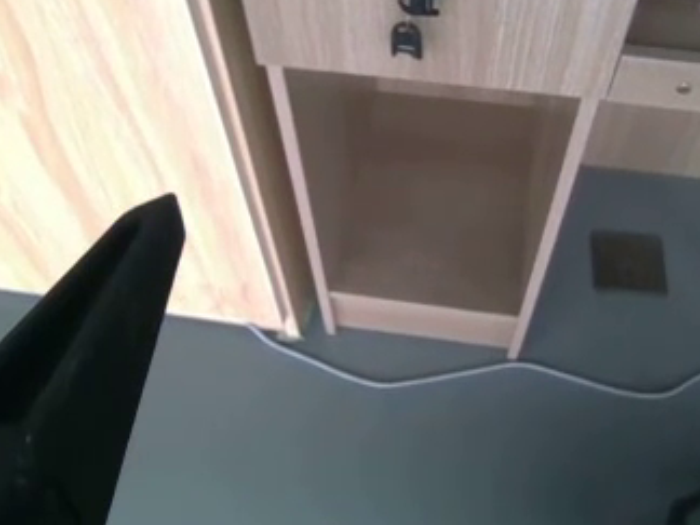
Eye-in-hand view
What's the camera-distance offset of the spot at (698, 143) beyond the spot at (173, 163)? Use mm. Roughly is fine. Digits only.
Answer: 418
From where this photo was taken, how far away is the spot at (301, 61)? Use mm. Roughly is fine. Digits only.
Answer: 617
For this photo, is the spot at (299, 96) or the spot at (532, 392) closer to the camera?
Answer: spot at (299, 96)
